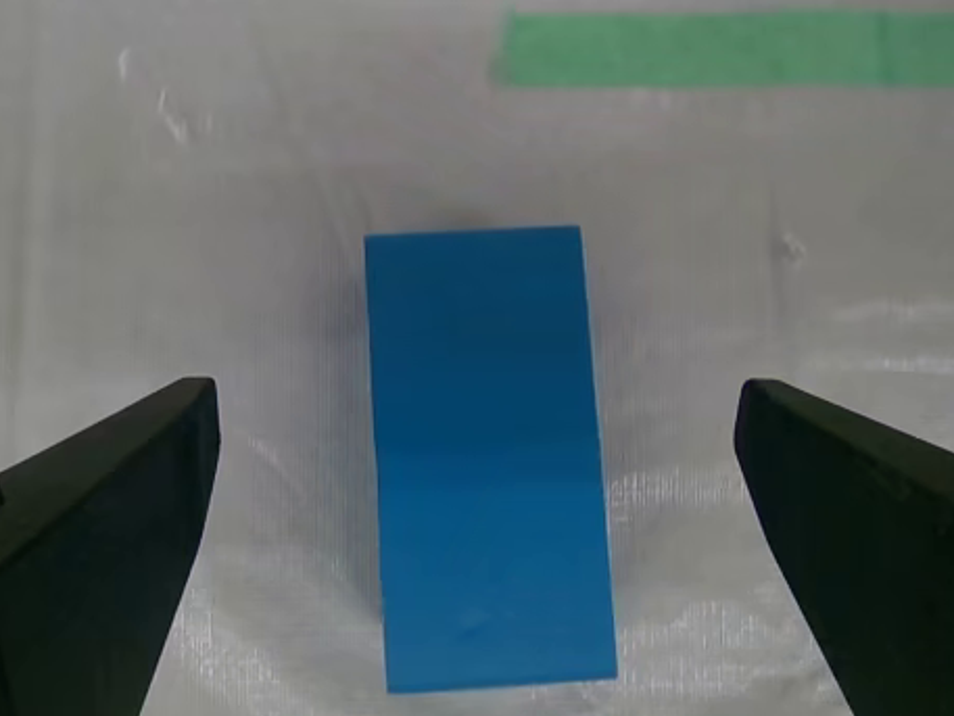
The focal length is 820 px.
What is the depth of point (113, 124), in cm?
18.8
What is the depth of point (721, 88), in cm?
19.2
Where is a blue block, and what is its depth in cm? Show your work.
Pixel: (487, 428)
Endpoints: (476, 232), (502, 684)
Size in the image = sqrt((502 - 476)^2 + (684 - 232)^2) = 453 px
Physical size ≈ 7.8 cm
Distance = focal length * physical size / size in the image = 820 * 7.8 / 453 = 14.1 cm
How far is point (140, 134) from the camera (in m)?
0.188
